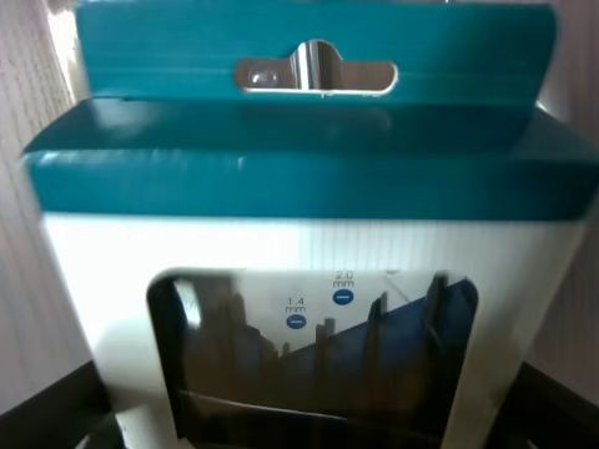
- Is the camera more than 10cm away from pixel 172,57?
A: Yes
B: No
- B: No
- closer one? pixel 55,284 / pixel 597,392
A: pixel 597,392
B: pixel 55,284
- B: pixel 55,284
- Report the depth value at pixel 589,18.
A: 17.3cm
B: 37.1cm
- A: 17.3cm
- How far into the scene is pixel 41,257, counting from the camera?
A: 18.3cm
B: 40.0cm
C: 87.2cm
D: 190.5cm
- A: 18.3cm
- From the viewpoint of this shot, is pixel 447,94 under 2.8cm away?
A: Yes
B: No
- B: No
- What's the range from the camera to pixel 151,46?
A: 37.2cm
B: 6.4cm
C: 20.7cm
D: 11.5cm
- B: 6.4cm
